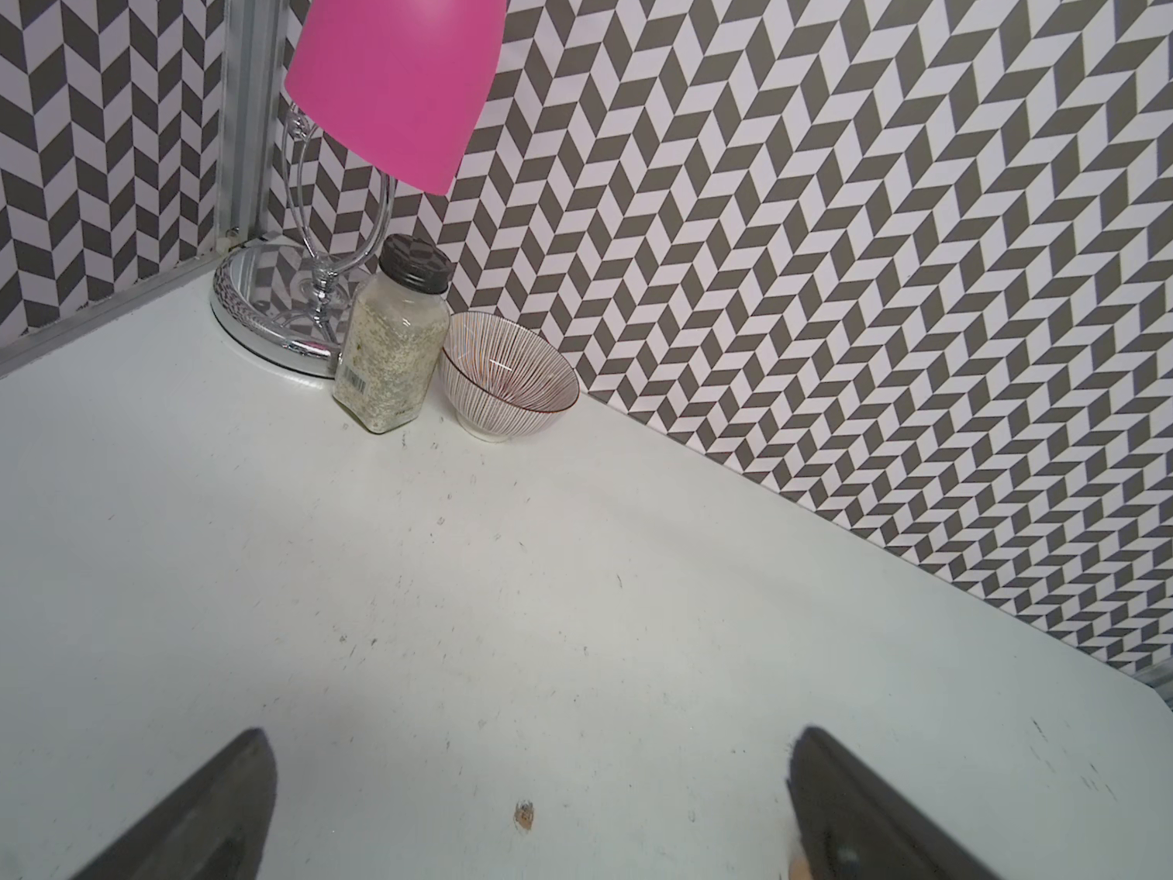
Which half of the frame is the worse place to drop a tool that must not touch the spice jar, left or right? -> left
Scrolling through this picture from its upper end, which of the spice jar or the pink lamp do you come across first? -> the pink lamp
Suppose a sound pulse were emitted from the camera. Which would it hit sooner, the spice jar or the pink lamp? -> the pink lamp
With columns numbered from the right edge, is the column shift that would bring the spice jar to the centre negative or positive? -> negative
